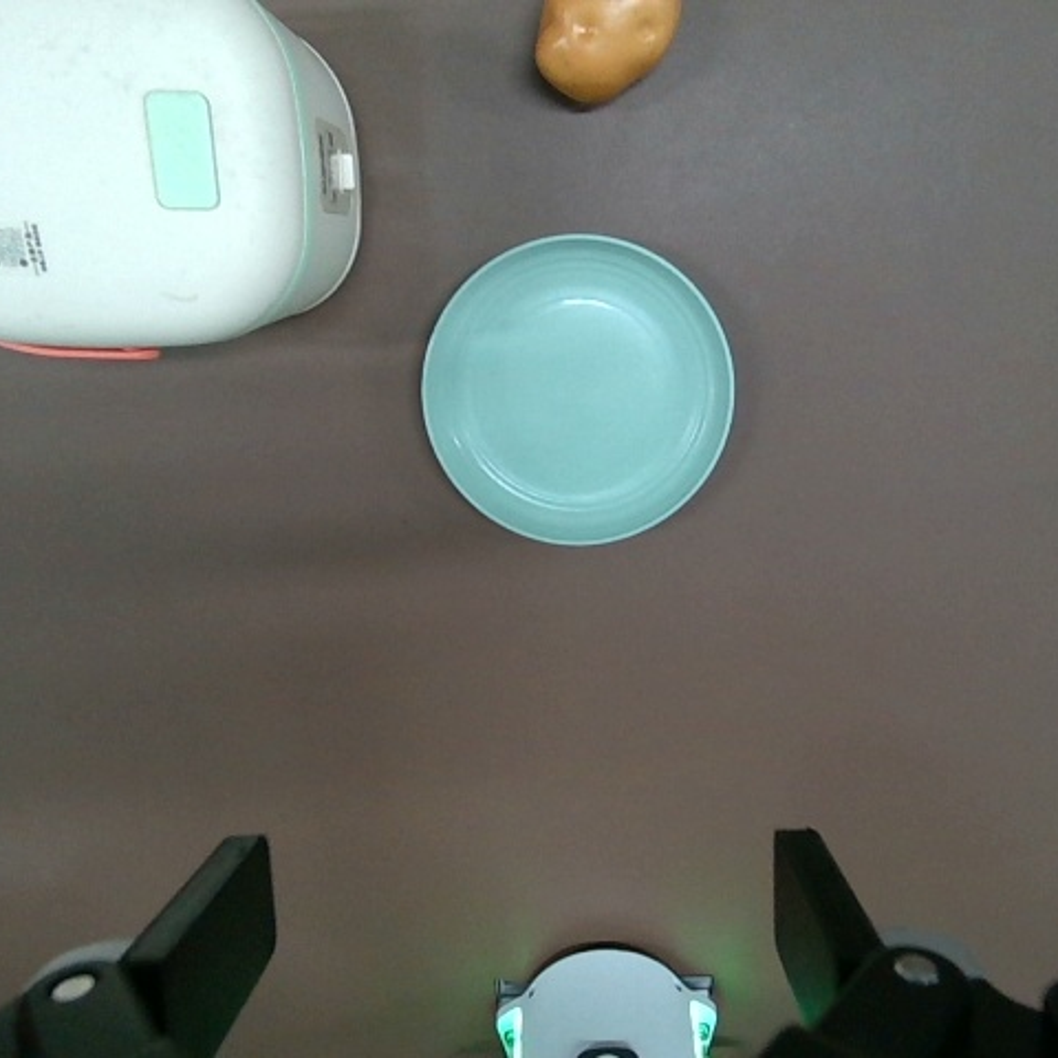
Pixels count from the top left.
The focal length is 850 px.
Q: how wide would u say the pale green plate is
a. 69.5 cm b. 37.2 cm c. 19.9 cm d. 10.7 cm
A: c
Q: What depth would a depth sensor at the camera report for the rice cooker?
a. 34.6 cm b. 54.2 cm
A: a
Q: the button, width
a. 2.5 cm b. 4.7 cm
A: a
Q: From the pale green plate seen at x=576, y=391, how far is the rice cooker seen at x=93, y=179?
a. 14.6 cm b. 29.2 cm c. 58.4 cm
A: b
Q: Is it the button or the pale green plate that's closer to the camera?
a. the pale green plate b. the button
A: b
